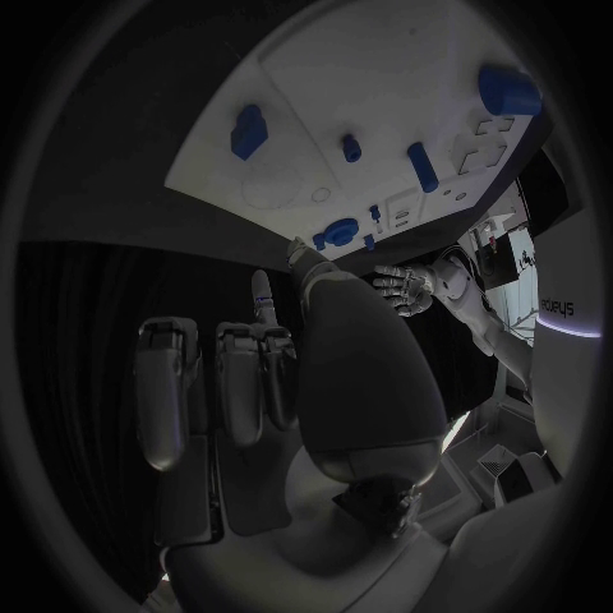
Question: What depth would a depth sensor at the camera report for pixel (368, 225)?
[1] 22.9 inches [2] 5.8 inches [3] 11.5 inches [4] 45.2 inches
Answer: [3]

Question: Checking: how far is pixel (372, 180) from my camera right now?
[1] 9.2 inches [2] 6.2 inches
Answer: [2]

Question: Guess how far pixel (397, 238) is from the lens.
[1] 24.9 inches [2] 15.4 inches
Answer: [2]

Question: How far is pixel (349, 263) located from pixel (222, 194)?
[1] 33.9 inches [2] 8.8 inches [3] 17.3 inches [4] 66.7 inches
Answer: [3]

Question: Is the distance from the camera to pixel (219, 236) greater than the distance to pixel (355, 157)?
[1] Yes [2] No
Answer: [1]

